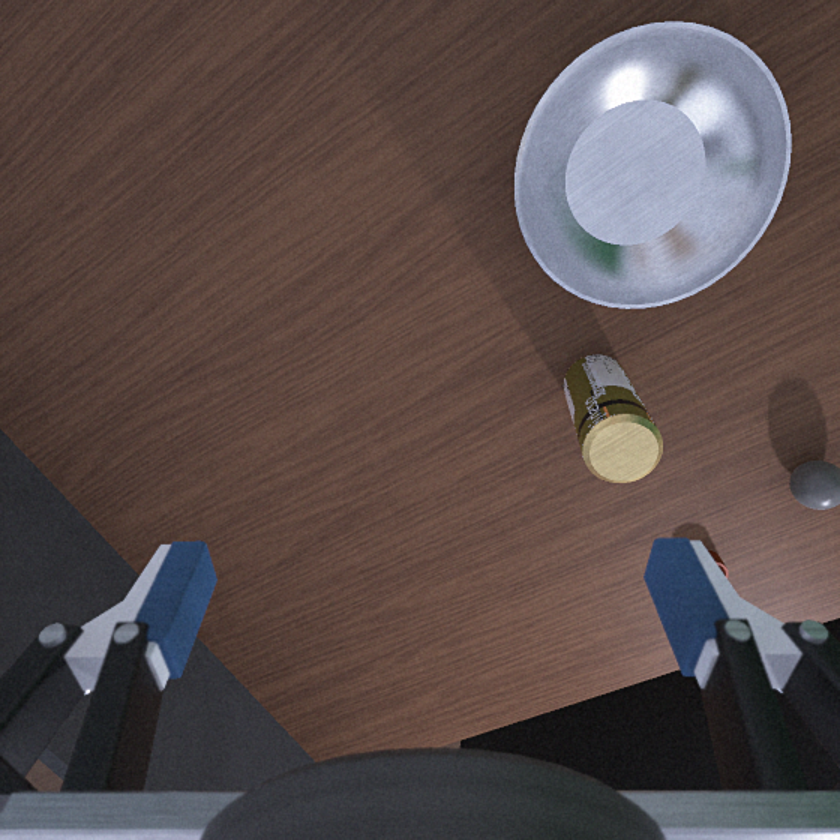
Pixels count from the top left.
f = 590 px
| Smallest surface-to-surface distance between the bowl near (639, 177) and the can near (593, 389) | 51 mm |
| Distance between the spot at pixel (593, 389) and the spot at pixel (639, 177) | 165 mm |
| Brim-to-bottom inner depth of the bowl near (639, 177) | 44 mm |
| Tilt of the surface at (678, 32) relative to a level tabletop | 67 deg |
